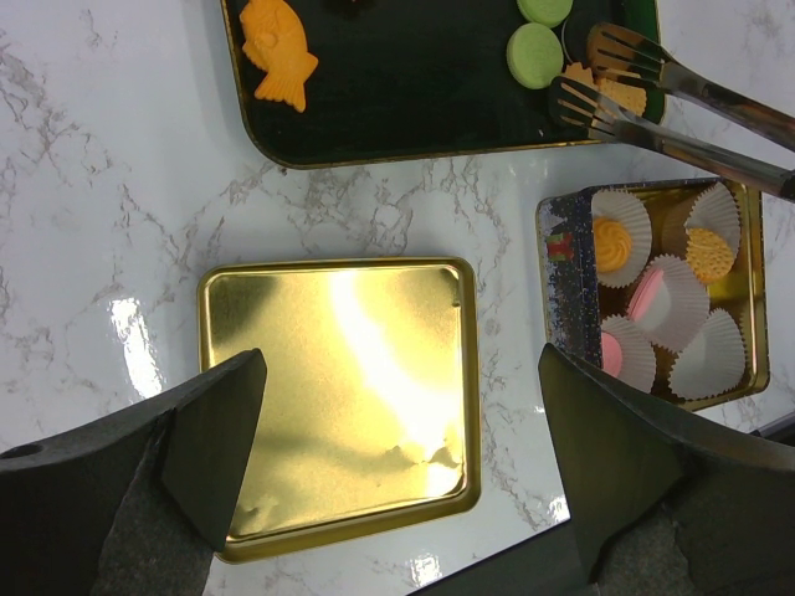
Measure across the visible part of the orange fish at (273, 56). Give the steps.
Real span ≈ 3.1 cm
Opposite edges: (254, 62), (306, 48)
Span in the image = √((306 − 254)² + (62 − 48)²) = 54 px
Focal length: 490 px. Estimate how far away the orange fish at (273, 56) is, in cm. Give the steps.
Distance from the camera = focal length × real span ÷ span in the image = 490 × 3.1 ÷ 54 = 28.1 cm
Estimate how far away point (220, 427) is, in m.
0.114
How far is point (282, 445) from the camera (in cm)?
29.8
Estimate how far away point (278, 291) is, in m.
0.291
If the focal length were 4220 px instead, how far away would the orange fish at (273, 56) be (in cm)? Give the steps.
Distance from the camera = focal length × real span ÷ span in the image = 4220 × 3.1 ÷ 54 = 242.3 cm
